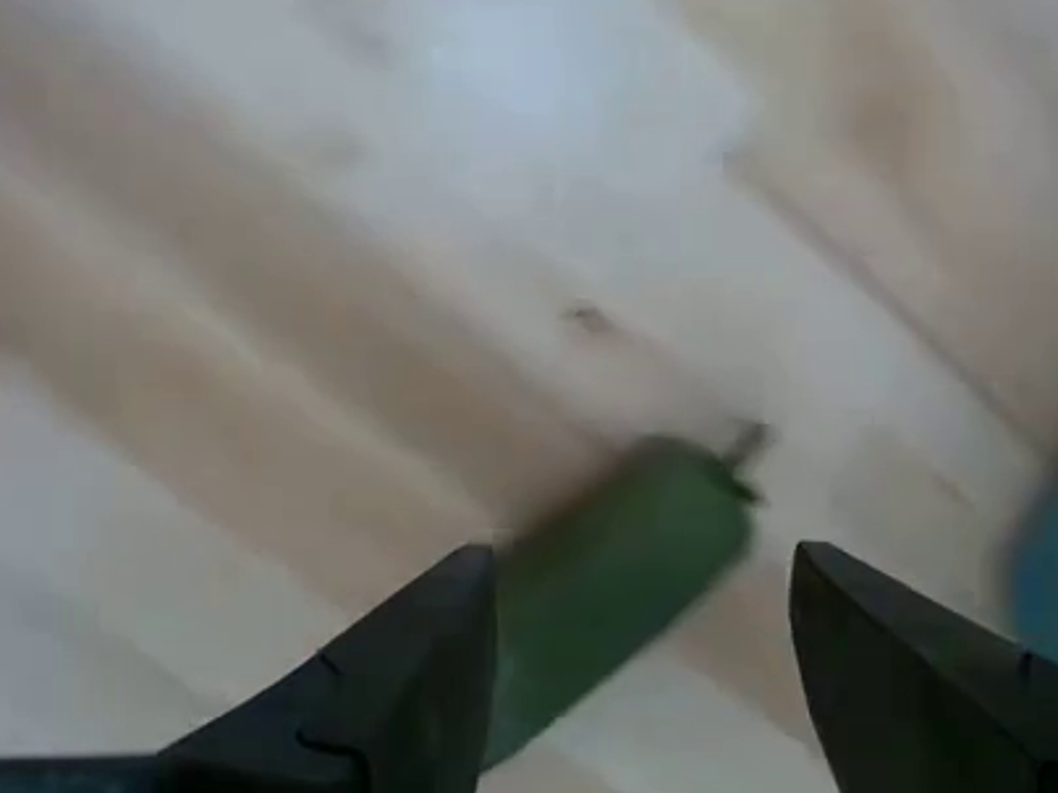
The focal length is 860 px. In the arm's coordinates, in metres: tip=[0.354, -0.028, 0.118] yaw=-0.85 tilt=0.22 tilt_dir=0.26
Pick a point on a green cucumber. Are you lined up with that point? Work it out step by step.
Green cucumber: at (621, 582)
Where the gripper would land: (561, 435)
Offset right in the image ≈ 0.012 m
Offset up in the image ≈ -0.032 m
Image right, in the arm's axes = (cos(yaw), sin(yaw)) = (cos(-0.85), sin(-0.85)) = (0.660, -0.751)
Image up, in the arm's axes = (-sin(yaw), cos(yaw)) = (0.751, 0.660)
Move = offset right · image right + offset up · image up = 0.012 · (0.660, -0.751) + (-0.032) · (0.751, 0.660) = (-0.016, -0.030) m
Goal = tip + move = (0.354, -0.028) + (-0.016, -0.030) = (0.338, -0.058) m
Distance to move = √((-0.016)² + (-0.030)²) = 0.034 m
Lined up (within 0.02 m)? 0.034 ≥ 0.02, so no
